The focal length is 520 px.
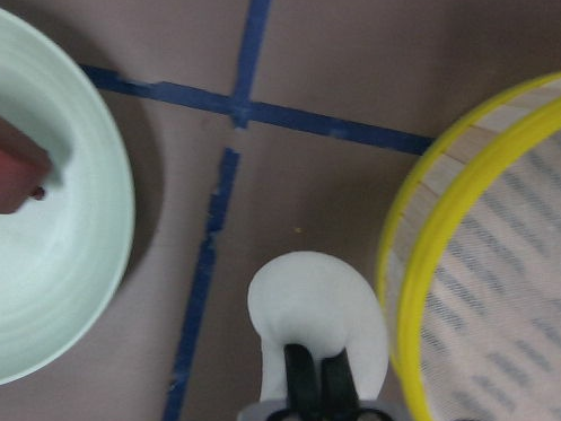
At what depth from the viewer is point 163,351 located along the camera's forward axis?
295 mm

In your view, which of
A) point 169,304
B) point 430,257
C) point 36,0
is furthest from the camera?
point 169,304

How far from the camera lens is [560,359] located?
0.269 m

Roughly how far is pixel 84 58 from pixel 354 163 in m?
0.146

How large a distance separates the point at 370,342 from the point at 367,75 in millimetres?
142

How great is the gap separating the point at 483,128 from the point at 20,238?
0.238 meters

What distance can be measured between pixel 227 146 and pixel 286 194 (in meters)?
0.040

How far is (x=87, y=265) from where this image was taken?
268 millimetres

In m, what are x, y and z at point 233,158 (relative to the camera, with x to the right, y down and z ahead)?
(-0.025, -0.027, 0.269)

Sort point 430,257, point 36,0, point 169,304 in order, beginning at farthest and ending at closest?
point 169,304 > point 36,0 > point 430,257

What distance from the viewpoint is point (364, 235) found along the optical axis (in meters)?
0.281

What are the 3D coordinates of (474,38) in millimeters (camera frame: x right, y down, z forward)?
(96, -85, 258)

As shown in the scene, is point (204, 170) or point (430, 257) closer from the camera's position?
point (430, 257)

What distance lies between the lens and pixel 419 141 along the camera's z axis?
0.269m

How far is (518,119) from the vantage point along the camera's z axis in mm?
222

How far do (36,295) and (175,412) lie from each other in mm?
103

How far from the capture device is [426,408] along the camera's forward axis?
23.7 centimetres

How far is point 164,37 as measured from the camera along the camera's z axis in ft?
0.835

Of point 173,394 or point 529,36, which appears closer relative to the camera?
point 529,36

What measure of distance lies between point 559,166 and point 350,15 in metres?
0.122

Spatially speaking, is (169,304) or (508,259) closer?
(508,259)

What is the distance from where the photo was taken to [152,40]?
254 millimetres

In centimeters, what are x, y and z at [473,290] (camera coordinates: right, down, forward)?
(9.4, 3.9, 25.8)
